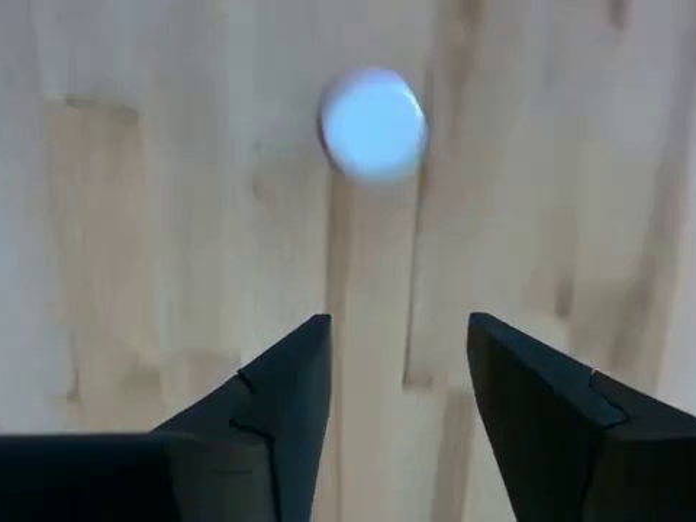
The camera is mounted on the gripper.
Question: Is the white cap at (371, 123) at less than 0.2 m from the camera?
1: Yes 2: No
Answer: 1: Yes

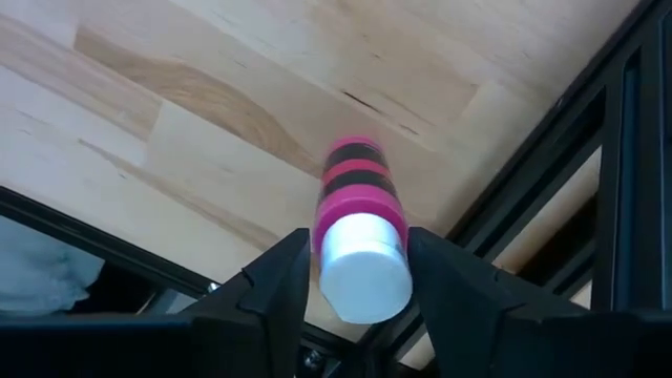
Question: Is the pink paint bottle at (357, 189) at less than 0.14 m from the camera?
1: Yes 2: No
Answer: 1: Yes

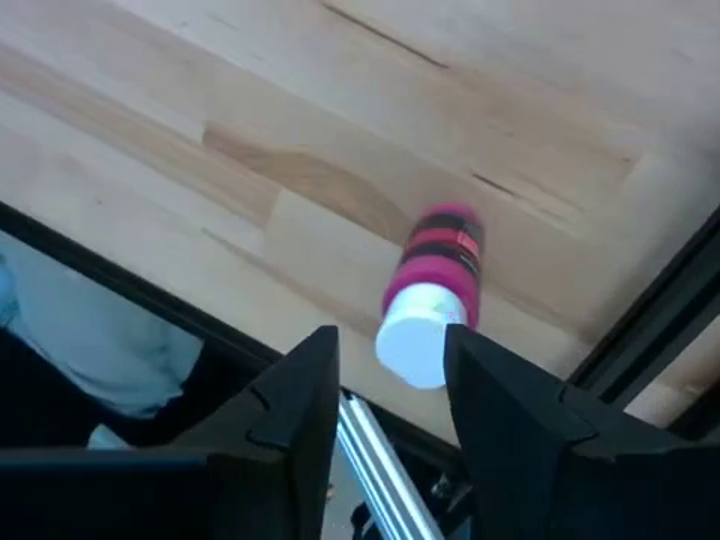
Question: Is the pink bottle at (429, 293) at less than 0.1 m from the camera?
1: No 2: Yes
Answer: 1: No

